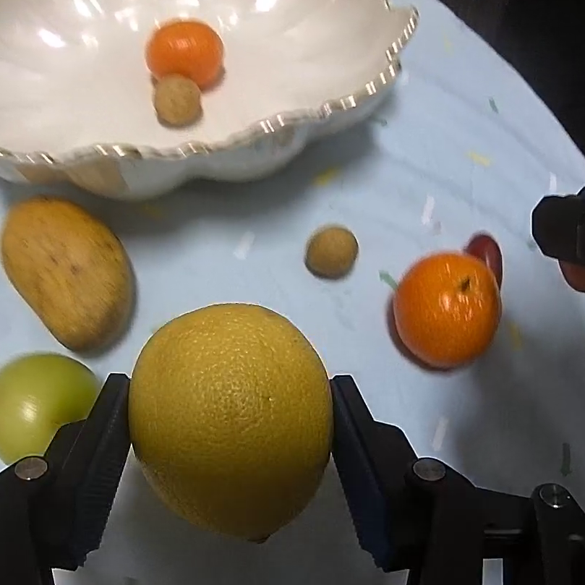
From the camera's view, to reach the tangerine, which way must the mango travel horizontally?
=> right
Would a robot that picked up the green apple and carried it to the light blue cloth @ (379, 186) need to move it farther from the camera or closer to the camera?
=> farther
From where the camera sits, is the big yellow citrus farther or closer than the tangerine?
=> closer
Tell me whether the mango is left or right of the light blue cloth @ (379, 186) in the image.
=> left
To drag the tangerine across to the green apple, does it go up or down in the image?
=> down
